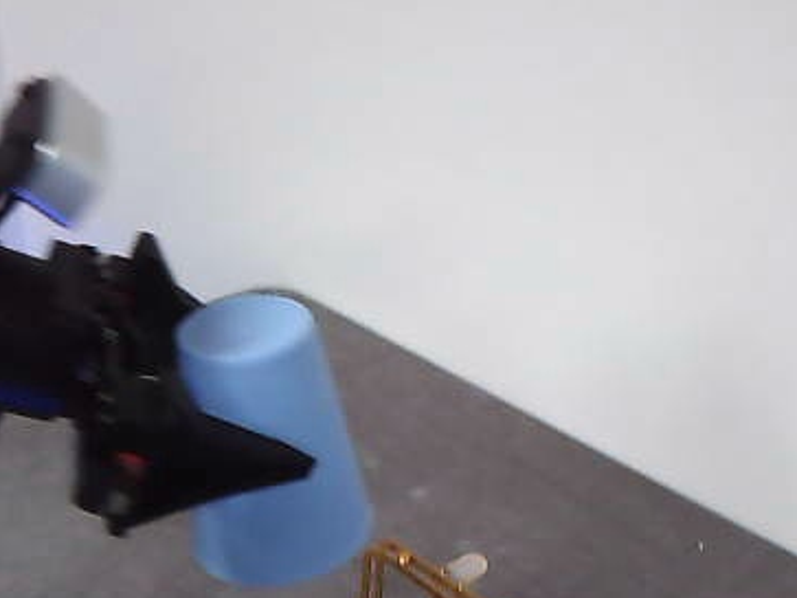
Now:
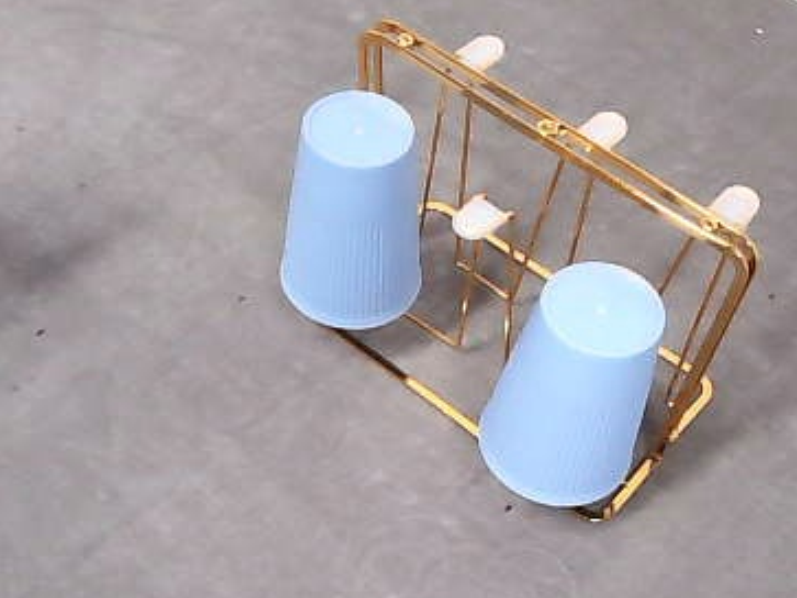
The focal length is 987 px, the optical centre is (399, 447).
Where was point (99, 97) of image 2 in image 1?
[121, 572]
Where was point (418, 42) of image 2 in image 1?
[412, 560]
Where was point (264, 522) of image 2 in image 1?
out of view
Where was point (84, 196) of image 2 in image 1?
out of view
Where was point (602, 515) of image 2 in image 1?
out of view
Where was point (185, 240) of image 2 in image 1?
out of view
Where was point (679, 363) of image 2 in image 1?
out of view
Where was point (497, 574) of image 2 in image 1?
out of view
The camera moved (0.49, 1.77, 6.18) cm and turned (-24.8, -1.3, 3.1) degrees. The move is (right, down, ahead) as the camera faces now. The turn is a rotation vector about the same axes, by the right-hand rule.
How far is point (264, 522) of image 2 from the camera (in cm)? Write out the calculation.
In image 1: out of view, so can't triangulate
Depth by eye ≈ 53.8 cm
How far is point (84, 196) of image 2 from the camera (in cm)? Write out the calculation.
In image 1: out of view, so can't triangulate
Depth by eye ≈ 65.1 cm
